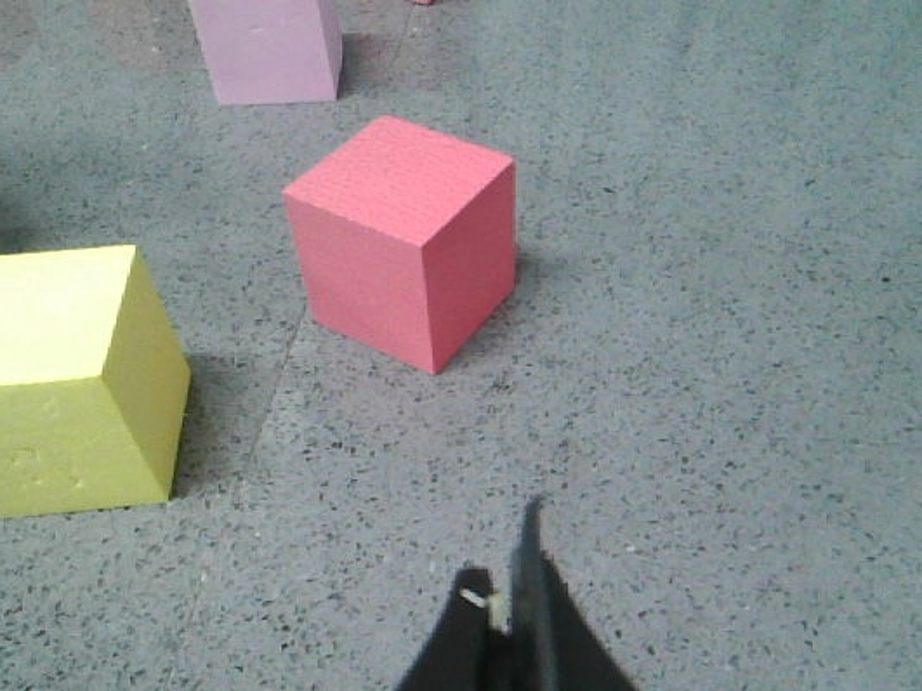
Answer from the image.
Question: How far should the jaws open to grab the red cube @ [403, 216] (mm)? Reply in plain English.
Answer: My estimate is 96 mm.

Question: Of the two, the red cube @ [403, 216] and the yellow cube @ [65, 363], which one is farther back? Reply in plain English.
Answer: The farther one is the red cube.

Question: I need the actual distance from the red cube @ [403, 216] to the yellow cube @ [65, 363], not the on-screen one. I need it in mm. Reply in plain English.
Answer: My estimate is 114 mm.

